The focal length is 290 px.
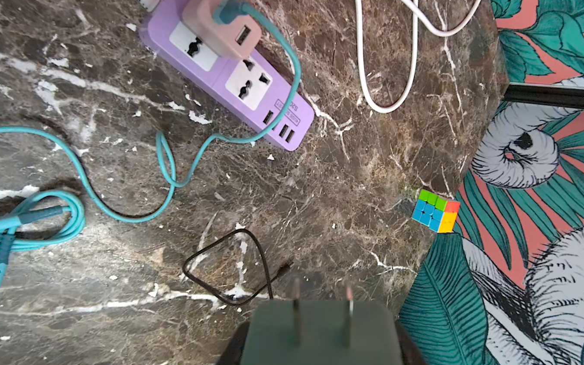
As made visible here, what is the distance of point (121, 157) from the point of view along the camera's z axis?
245 millimetres

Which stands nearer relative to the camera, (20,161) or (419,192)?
(20,161)

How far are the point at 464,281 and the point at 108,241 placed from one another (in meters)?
0.655

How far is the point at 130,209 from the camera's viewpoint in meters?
0.260

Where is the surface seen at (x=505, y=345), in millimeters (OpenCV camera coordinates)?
(407, 290, 524)

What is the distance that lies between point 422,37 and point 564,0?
30.1 centimetres

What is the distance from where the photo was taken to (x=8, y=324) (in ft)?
0.780

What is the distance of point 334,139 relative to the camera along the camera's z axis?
1.207 ft

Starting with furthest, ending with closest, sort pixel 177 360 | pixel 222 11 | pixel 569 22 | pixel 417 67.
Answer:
pixel 569 22 → pixel 417 67 → pixel 177 360 → pixel 222 11

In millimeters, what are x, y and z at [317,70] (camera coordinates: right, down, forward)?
(30, -119, 324)

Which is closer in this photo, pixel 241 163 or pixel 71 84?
pixel 71 84

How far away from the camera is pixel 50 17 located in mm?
200

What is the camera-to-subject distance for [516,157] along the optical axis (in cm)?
63.5

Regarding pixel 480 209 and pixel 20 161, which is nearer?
pixel 20 161

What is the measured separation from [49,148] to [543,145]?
2.746 feet

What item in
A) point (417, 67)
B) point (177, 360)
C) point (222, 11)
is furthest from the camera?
point (417, 67)

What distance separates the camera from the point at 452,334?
1.937ft

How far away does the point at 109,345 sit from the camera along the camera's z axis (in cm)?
28.4

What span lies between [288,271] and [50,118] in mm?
277

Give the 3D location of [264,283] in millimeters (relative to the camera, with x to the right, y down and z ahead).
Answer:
(-32, 116, 368)

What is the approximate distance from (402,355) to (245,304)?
30.8 centimetres

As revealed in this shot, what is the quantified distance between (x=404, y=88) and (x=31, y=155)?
0.415 meters

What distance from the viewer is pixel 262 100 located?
0.264m
